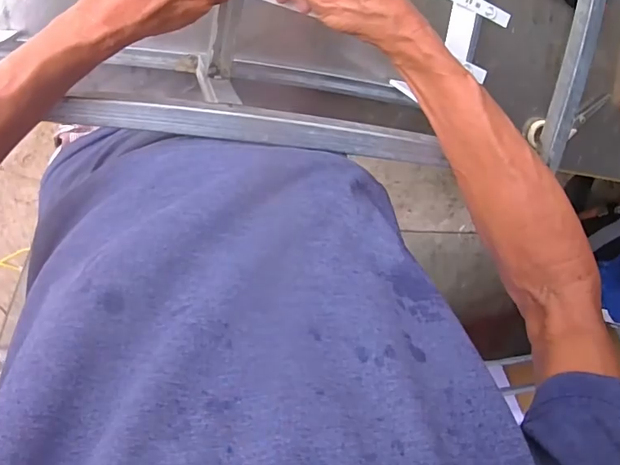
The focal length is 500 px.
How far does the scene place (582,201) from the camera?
5.528ft

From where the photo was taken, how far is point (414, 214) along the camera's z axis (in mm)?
1644

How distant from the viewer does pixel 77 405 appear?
0.607 feet

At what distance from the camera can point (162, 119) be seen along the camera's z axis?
31.4 cm

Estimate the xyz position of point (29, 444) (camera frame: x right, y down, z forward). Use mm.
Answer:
(-103, 84, 158)

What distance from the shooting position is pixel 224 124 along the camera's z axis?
0.332 meters

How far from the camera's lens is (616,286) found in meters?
1.485

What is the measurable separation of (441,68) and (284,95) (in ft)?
0.789

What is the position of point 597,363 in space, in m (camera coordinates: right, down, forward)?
(0.188, 0.083, 0.276)

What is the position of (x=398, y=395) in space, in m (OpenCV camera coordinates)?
(0.044, 0.076, 0.227)

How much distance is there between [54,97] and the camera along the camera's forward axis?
26.2cm

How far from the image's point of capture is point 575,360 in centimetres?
28.3

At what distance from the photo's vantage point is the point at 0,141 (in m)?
0.246
